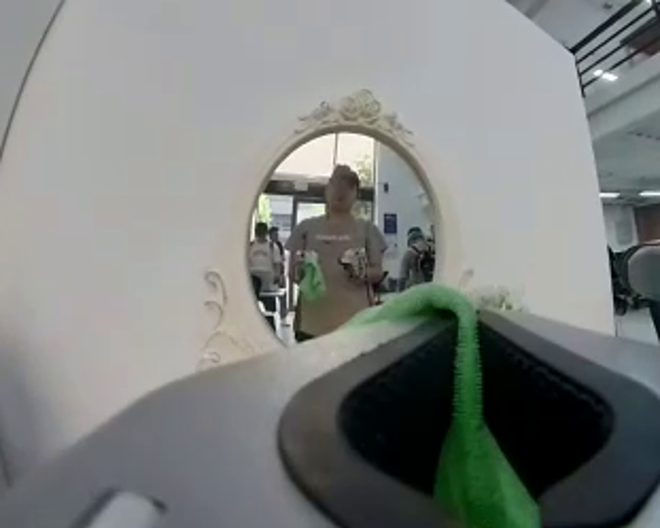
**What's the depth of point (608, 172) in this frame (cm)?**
Roughly 353.0 centimeters from the viewpoint.

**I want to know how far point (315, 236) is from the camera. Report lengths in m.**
The camera is 0.826 meters from point (315, 236).

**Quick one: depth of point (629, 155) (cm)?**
That's 286.9 centimeters.

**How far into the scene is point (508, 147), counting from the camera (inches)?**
33.2 inches from the camera.

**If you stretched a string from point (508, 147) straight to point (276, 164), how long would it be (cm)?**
About 69.0 centimeters, straight-line.

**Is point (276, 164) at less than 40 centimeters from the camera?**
No.

